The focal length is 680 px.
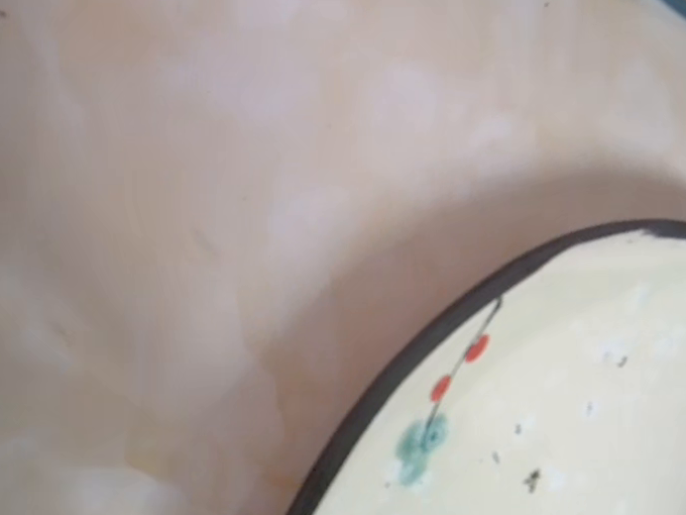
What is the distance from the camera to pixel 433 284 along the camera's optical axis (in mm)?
142

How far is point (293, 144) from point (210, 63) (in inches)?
0.77

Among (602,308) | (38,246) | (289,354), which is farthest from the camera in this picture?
(602,308)

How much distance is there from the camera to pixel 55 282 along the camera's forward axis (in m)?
0.10

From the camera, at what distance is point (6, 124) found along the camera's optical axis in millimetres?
101

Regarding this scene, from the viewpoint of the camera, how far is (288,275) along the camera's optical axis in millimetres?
126

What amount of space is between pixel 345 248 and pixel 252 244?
19mm

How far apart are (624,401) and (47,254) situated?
0.419ft

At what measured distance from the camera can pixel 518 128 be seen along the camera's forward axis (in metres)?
0.15

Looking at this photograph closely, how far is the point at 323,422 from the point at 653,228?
0.08 meters

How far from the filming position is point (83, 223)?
107 mm

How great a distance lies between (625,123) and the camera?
0.17 m

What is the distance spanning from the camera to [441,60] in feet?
0.46

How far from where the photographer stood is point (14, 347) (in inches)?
4.02

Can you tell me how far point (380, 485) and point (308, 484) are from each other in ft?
0.05

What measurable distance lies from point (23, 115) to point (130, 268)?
27mm

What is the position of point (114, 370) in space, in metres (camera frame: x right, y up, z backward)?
(-0.039, -0.018, -0.110)

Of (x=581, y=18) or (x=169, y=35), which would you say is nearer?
(x=169, y=35)

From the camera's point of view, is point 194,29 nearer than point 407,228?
Yes

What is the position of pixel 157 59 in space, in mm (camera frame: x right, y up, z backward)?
(-31, 29, -112)

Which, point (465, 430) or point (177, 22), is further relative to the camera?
point (465, 430)

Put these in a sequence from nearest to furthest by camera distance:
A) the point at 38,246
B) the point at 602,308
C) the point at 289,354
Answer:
the point at 38,246 → the point at 289,354 → the point at 602,308

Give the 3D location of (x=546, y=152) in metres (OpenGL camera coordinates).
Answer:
(0.042, 0.020, -0.155)
